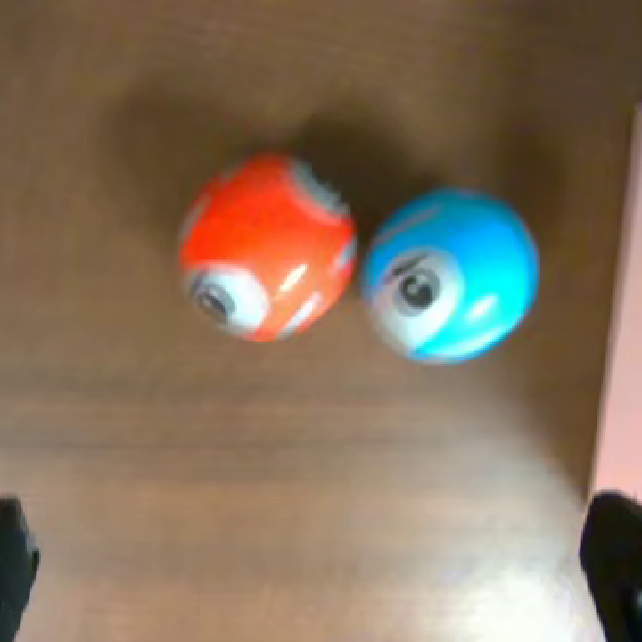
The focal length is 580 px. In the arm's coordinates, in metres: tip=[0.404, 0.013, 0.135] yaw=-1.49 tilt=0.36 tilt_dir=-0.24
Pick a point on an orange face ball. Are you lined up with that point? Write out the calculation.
Orange face ball: pixel (266, 259)
Spot straight below the gripper: (270, 362)
Error right in the picture ~ -0.004 m
Error up in the picture ~ 0.042 m
Picture right, in the arm's axes = (cos(yaw), sin(yaw)) = (cos(-1.49), sin(-1.49)) = (0.081, -0.997)
Picture up, in the arm's axes = (-sin(yaw), cos(yaw)) = (0.997, 0.081)
Move = error right * picture right + error up * picture up = -0.004 * (0.081, -0.997) + 0.042 * (0.997, 0.081) = (0.042, 0.007) m
Goal = tip + move = (0.404, 0.013) + (0.042, 0.007) = (0.446, 0.020) m
Length of the move = sqrt(0.042**2 + 0.007**2) = 0.043 m
Lined up (within 0.02 m)? 0.043 >= 0.02, so no
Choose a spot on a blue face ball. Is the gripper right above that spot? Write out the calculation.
Blue face ball: pixel (452, 257)
Spot straight below the gripper: (270, 362)
Error right in the picture ~ 0.055 m
Error up in the picture ~ 0.044 m
Picture right, in the arm's axes = (cos(yaw), sin(yaw)) = (cos(-1.49), sin(-1.49)) = (0.081, -0.997)
Picture up, in the arm's axes = (-sin(yaw), cos(yaw)) = (0.997, 0.081)
Move = error right * picture right + error up * picture up = 0.055 * (0.081, -0.997) + 0.044 * (0.997, 0.081) = (0.048, -0.051) m
Goal = tip + move = (0.404, 0.013) + (0.048, -0.051) = (0.452, -0.038) m
Length of the move = sqrt(0.048**2 + (-0.051)**2) = 0.070 m
Lined up (within 0.02 m)? 0.070 >= 0.02, so no
